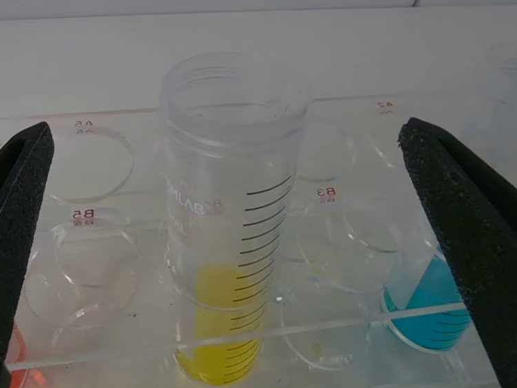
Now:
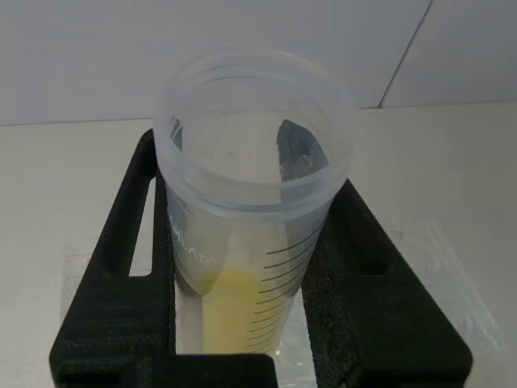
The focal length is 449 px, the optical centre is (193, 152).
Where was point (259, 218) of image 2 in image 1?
moved
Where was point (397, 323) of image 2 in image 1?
on the gripper
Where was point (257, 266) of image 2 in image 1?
moved
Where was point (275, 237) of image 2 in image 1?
moved
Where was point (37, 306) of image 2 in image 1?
out of view
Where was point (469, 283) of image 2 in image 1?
out of view
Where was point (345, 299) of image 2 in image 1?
on the gripper
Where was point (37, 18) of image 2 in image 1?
out of view
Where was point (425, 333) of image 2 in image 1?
on the gripper
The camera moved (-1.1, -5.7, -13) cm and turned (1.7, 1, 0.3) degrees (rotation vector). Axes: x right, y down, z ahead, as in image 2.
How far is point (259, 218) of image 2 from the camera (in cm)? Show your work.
In image 1: it moved, so can't triangulate
Depth by eye ≈ 8.2 cm
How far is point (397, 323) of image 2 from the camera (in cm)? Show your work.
In image 1: it moves with the camera, so can't triangulate
Depth by eye ≈ 6.8 cm
